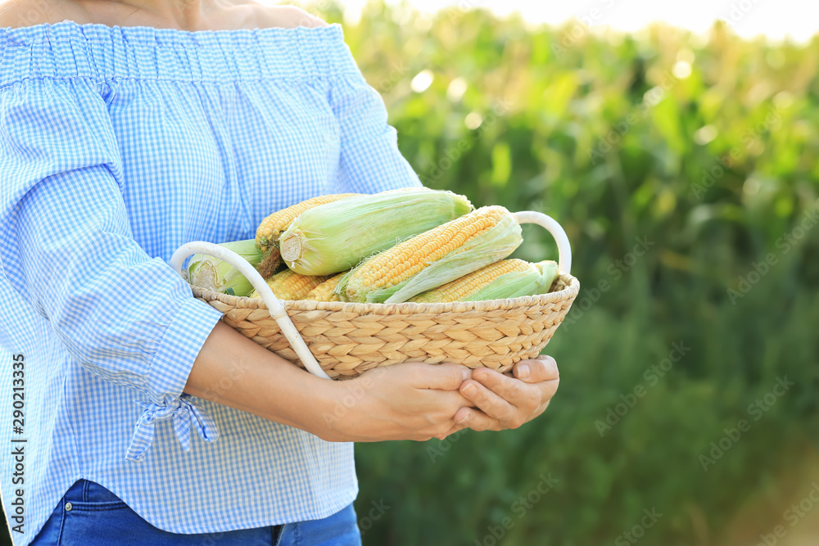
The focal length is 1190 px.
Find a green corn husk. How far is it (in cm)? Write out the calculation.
Location: (364, 227)
Opposite edges: (280, 251), (465, 197)
Size in the image = sqrt((465 - 280)^2 + (251 - 197)^2) = 193 px
Physical size ≈ 20.6 cm
Distance from the camera = focal length * physical size / size in the image = 1190 * 20.6 / 193 = 127.0 cm
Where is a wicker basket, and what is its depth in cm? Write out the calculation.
Location: (394, 322)
Opposite edges: (194, 293), (561, 319)
Size in the image = sqrt((561 - 194)^2 + (319 - 293)^2) = 368 px
Physical size ≈ 36.3 cm
Distance from the camera = focal length * physical size / size in the image = 1190 * 36.3 / 368 = 117.4 cm
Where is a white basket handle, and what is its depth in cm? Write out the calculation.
Location: (262, 291)
Opposite edges: (195, 241), (329, 376)
Size in the image = sqrt((329 - 195)^2 + (376 - 241)^2) = 190 px
Physical size ≈ 18.6 cm
Distance from the camera = focal length * physical size / size in the image = 1190 * 18.6 / 190 = 116.5 cm
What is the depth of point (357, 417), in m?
1.173
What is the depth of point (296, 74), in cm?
142.1
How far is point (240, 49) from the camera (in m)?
1.394
